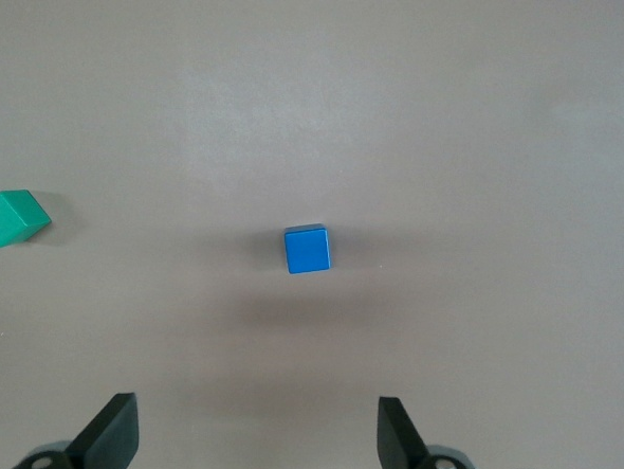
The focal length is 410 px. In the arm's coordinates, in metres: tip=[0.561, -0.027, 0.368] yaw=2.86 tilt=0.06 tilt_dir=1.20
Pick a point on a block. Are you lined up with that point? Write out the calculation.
Block: pixel (12, 216)
Spot straight below the gripper: (278, 251)
Offset right in the image ≈ -0.306 m
Offset up in the image ≈ 0.055 m
Image right, in the arm's axes = (cos(yaw), sin(yaw)) = (cos(2.86), sin(2.86)) = (-0.961, 0.278)
Image up, in the arm's axes = (-sin(yaw), cos(yaw)) = (-0.278, -0.961)
Move = offset right · image right + offset up · image up = -0.306 · (-0.961, 0.278) + 0.055 · (-0.278, -0.961) = (0.279, -0.138) m
Goal = tip + move = (0.561, -0.027) + (0.279, -0.138) = (0.840, -0.165) m
Distance to move = √(0.279² + (-0.138)²) = 0.311 m
Lined up (within 0.02 m)? 0.311 ≥ 0.02, so no
